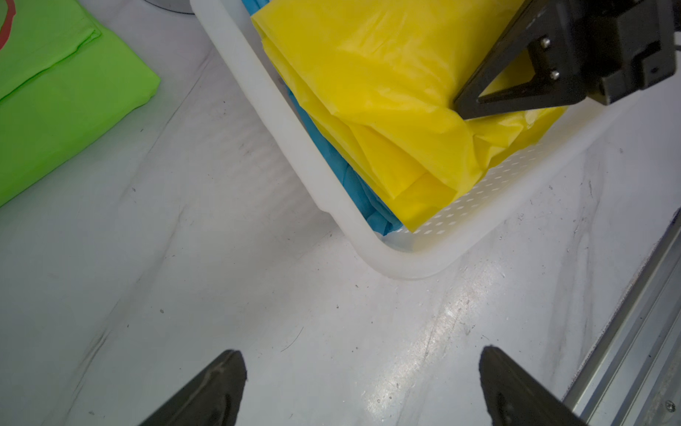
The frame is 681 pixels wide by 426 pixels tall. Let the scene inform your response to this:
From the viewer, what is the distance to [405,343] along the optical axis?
0.725 ft

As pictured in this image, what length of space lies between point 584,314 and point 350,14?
349 mm

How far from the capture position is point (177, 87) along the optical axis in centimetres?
24.3

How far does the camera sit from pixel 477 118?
0.160 m

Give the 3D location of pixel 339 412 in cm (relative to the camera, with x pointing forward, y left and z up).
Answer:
(20.2, 0.0, -15.3)

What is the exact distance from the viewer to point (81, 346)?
0.190m

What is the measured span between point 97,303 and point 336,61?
24.0 cm

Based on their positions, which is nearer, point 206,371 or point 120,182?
point 206,371

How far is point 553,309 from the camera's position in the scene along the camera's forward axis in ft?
0.818

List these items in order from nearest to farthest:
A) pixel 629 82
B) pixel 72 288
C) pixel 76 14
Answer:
1. pixel 629 82
2. pixel 72 288
3. pixel 76 14

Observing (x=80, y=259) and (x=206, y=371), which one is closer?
(x=206, y=371)

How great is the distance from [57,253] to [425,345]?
309mm

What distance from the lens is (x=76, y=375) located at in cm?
18.6

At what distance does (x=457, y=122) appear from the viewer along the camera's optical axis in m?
0.151

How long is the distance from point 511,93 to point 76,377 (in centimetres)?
34.8

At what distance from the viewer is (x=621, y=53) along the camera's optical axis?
116mm

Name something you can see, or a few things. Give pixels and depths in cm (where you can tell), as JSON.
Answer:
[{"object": "yellow folded raincoat", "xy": [371, 71], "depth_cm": 14.8}, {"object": "green frog-face folded raincoat", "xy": [45, 91]}, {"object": "white perforated basket", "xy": [280, 121], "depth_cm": 14.1}]

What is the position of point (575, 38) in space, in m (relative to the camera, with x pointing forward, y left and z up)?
(0.127, -0.126, 0.087)
